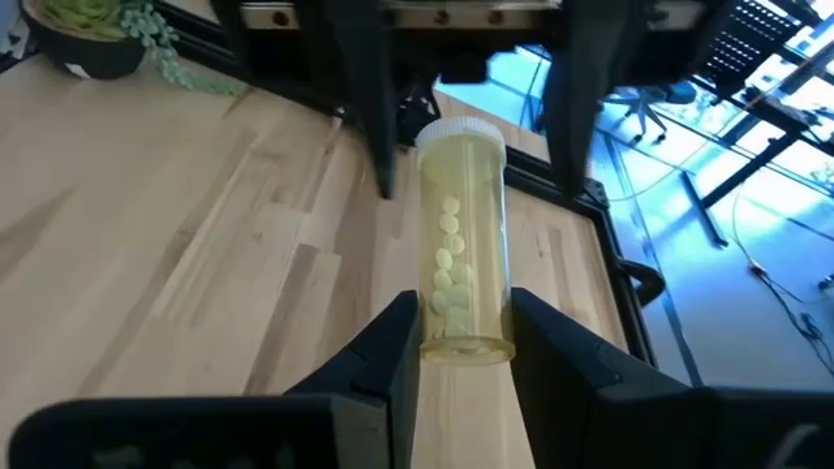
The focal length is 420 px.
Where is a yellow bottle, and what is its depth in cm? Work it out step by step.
Position in the image: (461, 155)
Edge pixels: (421, 241), (504, 239)
Size in pixels = sqrt((504 - 421)^2 + (241 - 239)^2) = 83 px
Actual size ≈ 2.1 cm
Distance from the camera = focal length * actual size / size in pixels = 420 * 2.1 / 83 = 10.6 cm
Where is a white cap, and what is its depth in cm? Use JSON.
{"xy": [461, 124], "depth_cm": 12.2}
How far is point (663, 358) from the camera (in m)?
1.832
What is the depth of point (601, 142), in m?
2.946
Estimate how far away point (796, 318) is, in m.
2.471
